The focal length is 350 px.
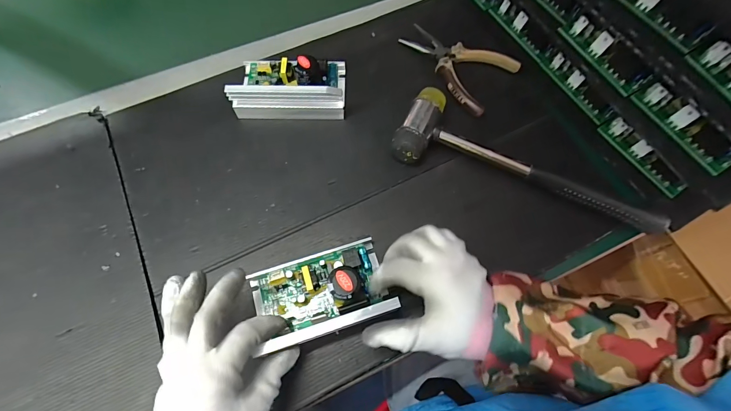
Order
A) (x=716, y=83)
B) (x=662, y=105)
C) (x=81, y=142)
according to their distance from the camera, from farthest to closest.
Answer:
(x=81, y=142)
(x=662, y=105)
(x=716, y=83)

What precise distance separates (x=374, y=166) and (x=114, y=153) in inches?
11.87

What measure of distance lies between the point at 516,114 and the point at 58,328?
0.543 meters

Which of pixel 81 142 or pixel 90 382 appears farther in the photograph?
pixel 81 142

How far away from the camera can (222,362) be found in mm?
255

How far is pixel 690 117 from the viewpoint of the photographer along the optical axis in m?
0.339

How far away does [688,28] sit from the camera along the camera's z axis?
32.0 cm

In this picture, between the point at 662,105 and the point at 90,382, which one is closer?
the point at 90,382

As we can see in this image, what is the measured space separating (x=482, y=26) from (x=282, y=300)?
1.439 ft

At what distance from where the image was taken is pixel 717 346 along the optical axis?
26.0cm

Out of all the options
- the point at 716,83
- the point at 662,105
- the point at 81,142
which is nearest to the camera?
the point at 716,83

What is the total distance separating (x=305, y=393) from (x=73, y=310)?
0.240 metres

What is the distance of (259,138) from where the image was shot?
421mm

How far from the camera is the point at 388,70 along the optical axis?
0.459 metres

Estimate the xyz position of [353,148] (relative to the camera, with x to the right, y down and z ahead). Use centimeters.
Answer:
(-1.4, -6.8, 41.8)

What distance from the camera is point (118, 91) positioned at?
44.9 centimetres

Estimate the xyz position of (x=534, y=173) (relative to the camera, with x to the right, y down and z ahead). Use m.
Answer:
(0.183, -0.035, 0.383)

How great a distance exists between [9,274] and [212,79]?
11.78 inches

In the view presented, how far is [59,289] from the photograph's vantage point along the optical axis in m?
0.349

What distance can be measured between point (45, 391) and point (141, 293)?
10.8 centimetres

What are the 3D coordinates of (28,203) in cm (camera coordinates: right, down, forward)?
(-36.5, -0.2, 38.2)

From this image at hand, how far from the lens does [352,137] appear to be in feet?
1.387

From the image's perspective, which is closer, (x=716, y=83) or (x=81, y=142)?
(x=716, y=83)
